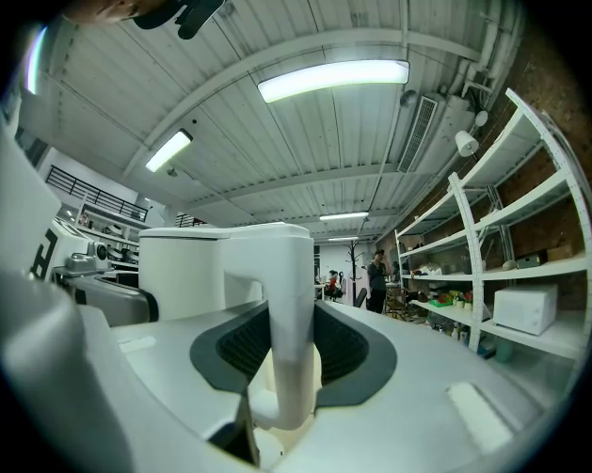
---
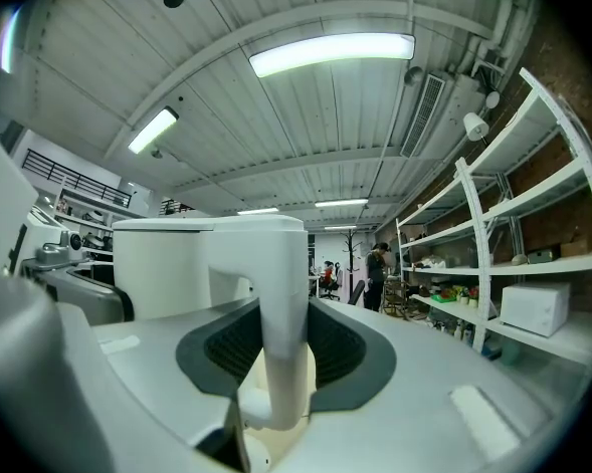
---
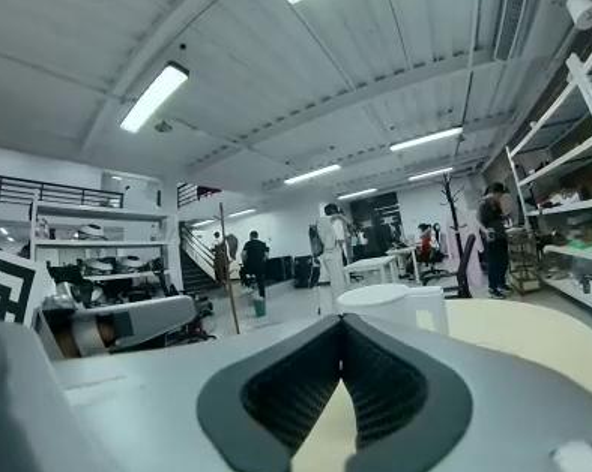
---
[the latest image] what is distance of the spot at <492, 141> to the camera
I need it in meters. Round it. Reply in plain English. From where the picture was taken, the spot at <492, 141> is about 3.5 m away.
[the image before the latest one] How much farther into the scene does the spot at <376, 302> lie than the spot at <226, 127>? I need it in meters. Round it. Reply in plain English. Along the optical axis, the spot at <376, 302> is offset behind the spot at <226, 127> by 0.7 m.
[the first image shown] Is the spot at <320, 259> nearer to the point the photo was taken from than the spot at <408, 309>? Nope.
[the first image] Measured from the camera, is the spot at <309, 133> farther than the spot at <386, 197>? Nope.
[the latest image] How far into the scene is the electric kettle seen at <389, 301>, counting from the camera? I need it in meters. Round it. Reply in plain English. By my estimate, the electric kettle seen at <389, 301> is 0.3 m from the camera.
